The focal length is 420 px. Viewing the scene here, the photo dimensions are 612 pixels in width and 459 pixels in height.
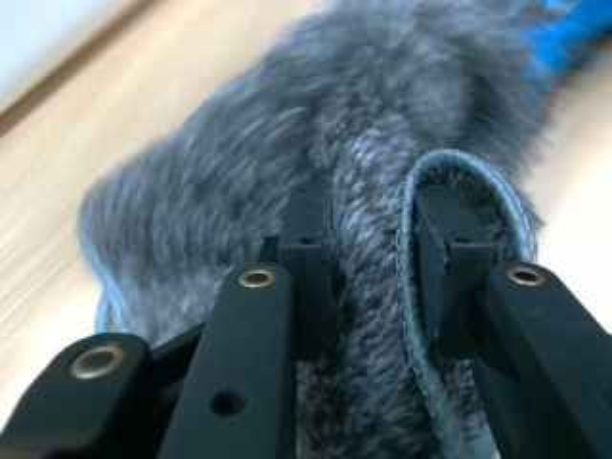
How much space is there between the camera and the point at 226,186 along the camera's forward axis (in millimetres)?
114

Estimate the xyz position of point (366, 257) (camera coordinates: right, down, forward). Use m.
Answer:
(0.014, 0.006, 0.097)

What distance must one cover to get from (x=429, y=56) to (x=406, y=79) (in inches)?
0.40

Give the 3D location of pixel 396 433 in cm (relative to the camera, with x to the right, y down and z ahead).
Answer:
(1.9, 4.3, 8.6)

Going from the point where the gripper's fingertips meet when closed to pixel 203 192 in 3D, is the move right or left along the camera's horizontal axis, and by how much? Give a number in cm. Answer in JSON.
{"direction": "left", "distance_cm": 4.2}

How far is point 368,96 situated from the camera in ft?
0.353

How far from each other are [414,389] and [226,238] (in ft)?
0.198

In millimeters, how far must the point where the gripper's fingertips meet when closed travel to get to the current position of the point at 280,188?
23

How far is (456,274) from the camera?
7.8 cm

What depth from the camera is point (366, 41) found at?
108 millimetres

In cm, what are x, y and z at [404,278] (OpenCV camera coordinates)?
(2.3, 1.1, 9.4)

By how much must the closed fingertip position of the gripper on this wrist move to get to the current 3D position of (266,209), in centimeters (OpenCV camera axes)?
(-2.5, -0.1, 0.6)

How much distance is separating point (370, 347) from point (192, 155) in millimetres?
68

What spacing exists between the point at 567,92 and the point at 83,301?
0.185 metres

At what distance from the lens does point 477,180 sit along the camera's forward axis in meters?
0.099

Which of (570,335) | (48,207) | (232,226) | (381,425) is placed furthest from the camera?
(48,207)

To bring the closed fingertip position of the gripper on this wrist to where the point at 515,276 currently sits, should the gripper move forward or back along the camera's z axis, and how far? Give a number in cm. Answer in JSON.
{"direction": "back", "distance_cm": 3.4}

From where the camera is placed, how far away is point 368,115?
106 millimetres

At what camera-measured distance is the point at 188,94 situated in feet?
0.578

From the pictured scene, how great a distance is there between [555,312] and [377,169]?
0.176ft

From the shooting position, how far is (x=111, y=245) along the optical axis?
11.2 cm

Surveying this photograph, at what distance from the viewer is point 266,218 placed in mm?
112

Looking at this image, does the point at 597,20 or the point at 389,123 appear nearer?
the point at 389,123

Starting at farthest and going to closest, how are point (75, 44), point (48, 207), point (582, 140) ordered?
point (75, 44) > point (48, 207) > point (582, 140)

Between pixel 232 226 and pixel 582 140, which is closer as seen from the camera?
pixel 232 226

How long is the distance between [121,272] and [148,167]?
0.093 ft

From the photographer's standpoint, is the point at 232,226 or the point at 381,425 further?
the point at 232,226
